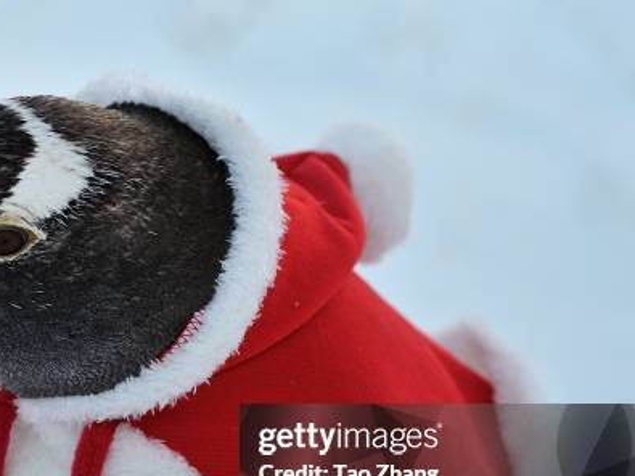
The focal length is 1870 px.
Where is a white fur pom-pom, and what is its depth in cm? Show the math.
Pixel: (375, 184)
Edges: (357, 124), (394, 245)
Apparent size = √((394 - 357)² + (245 - 124)²) = 127 px
True size ≈ 4.4 cm
Depth = focal length × true size / apparent size = 1870 × 4.4 / 127 = 64.8 cm
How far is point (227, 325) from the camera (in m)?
0.527
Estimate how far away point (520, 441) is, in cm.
61.3
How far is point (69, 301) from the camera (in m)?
0.513
